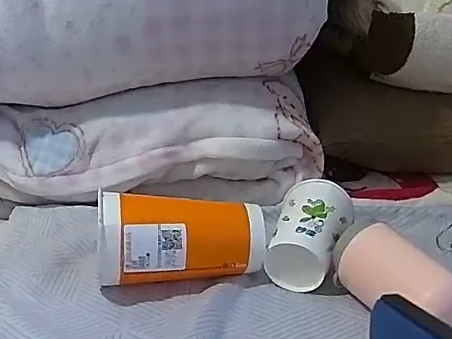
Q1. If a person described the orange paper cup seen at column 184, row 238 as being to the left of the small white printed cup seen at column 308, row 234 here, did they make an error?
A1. no

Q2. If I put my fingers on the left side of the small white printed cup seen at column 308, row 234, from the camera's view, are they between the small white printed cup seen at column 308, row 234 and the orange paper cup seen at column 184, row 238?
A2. yes

